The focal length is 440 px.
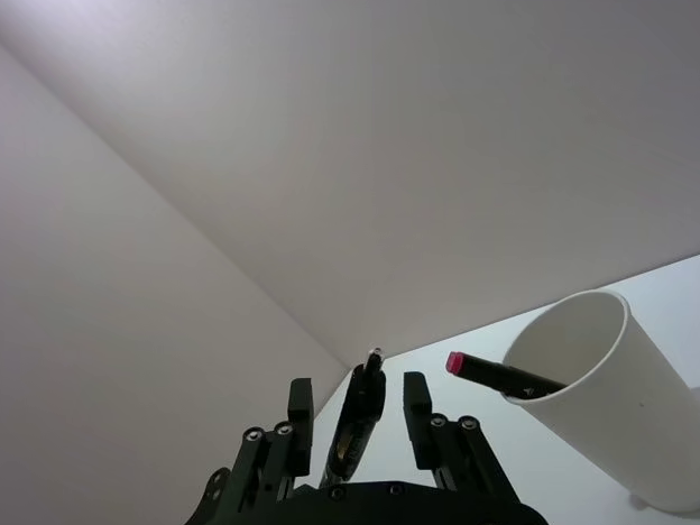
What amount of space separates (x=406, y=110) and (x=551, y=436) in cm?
34.3

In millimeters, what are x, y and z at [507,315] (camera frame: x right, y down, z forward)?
(213, 72, 597)

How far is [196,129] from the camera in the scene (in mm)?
683

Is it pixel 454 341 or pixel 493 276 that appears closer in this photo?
pixel 493 276

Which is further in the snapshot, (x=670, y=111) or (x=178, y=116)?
(x=178, y=116)

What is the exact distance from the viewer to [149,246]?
82.2 cm

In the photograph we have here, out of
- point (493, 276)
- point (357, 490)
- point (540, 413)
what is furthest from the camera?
point (493, 276)

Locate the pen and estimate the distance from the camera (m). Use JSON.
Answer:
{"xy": [357, 424], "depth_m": 0.160}

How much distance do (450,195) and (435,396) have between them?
0.260 meters

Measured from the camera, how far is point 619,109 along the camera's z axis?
358 millimetres

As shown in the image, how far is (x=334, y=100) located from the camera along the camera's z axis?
20.15 inches

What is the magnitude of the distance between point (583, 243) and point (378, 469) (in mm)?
362

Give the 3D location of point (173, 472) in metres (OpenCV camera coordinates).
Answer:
(-0.293, 0.349, 0.726)

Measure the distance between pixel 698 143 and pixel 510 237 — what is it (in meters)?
0.197

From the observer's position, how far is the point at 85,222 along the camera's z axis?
30.47 inches

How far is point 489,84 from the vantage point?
0.403 meters

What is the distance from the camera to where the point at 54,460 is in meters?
0.647

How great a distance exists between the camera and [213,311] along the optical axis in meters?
0.845
